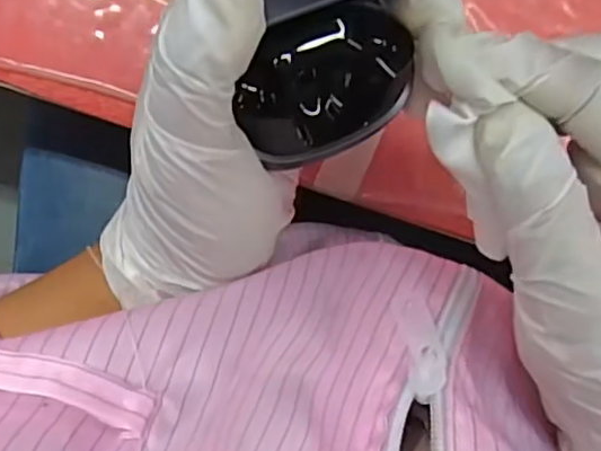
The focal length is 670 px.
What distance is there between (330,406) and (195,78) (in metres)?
0.10

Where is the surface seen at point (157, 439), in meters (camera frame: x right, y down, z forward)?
(-0.032, 0.047, 0.150)

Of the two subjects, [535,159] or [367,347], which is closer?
[535,159]

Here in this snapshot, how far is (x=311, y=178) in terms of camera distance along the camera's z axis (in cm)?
30.0

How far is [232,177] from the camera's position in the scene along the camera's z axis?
166 millimetres

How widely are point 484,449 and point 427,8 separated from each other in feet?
0.38

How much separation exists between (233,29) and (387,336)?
109mm

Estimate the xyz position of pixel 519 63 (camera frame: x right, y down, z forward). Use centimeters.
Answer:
(5.3, -3.9, 16.3)

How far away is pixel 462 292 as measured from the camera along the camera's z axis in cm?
21.6

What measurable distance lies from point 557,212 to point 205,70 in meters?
0.09

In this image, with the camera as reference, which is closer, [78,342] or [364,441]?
[78,342]

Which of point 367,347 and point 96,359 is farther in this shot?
point 367,347

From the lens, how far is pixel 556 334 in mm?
171

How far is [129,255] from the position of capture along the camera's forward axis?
201mm

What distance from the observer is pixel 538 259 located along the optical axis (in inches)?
6.49

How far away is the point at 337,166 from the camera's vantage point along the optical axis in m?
0.30

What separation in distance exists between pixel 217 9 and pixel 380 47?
0.217 ft

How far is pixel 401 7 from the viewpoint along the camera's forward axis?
7.07 inches

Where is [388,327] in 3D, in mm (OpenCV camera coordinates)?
(27, 31, 207)

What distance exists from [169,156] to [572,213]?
9.6 cm

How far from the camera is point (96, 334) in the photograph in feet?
0.53
